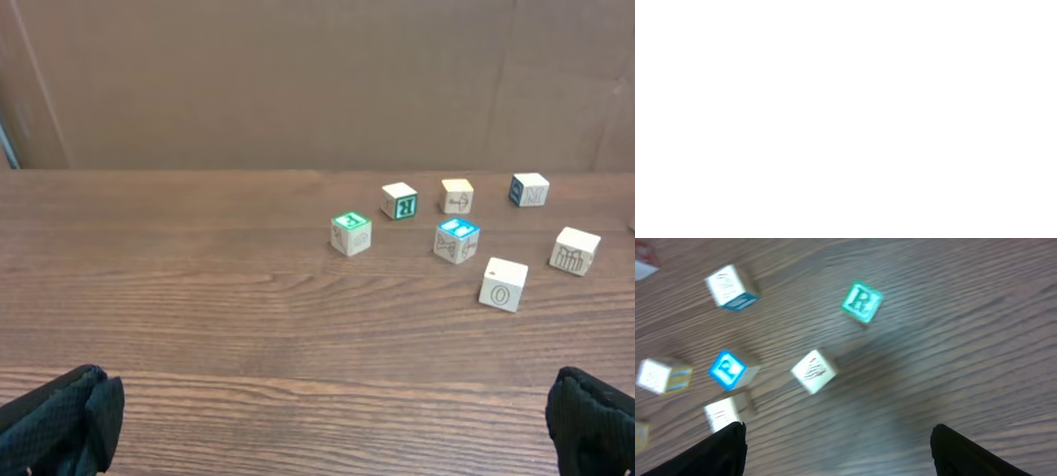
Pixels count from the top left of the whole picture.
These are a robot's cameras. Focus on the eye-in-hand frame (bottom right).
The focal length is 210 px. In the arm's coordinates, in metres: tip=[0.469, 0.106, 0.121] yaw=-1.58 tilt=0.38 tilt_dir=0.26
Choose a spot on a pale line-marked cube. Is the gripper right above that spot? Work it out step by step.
Pale line-marked cube: pixel (814, 371)
Spot straight below the gripper: (858, 383)
Error right in the image ≈ -0.038 m
Error up in the image ≈ 0.016 m
Image right, in the arm's axes = (cos(yaw), sin(yaw)) = (cos(-1.58), sin(-1.58)) = (-0.009, -1.000)
Image up, in the arm's axes = (-sin(yaw), cos(yaw)) = (1.000, -0.009)
Move = error right × image right + error up × image up = -0.038 × (-0.009, -1.000) + 0.016 × (1.000, -0.009) = (0.016, 0.038) m
Target = tip + move = (0.469, 0.106) + (0.016, 0.038) = (0.485, 0.144) m
Distance to move = √(0.016² + 0.038²) = 0.041 m
Lined up (within 0.02 m)? 0.041 ≥ 0.02, so no
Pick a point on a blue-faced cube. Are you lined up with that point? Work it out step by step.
Blue-faced cube: pixel (728, 369)
Spot straight below the gripper: (858, 383)
Error right in the image ≈ -0.122 m
Error up in the image ≈ 0.016 m
Image right, in the arm's axes = (cos(yaw), sin(yaw)) = (cos(-1.58), sin(-1.58)) = (-0.009, -1.000)
Image up, in the arm's axes = (-sin(yaw), cos(yaw)) = (1.000, -0.009)
Move = error right × image right + error up × image up = -0.122 × (-0.009, -1.000) + 0.016 × (1.000, -0.009) = (0.017, 0.122) m
Target = tip + move = (0.469, 0.106) + (0.017, 0.122) = (0.486, 0.228) m
Distance to move = √(0.017² + 0.122²) = 0.123 m
Lined up (within 0.02 m)? 0.123 ≥ 0.02, so no
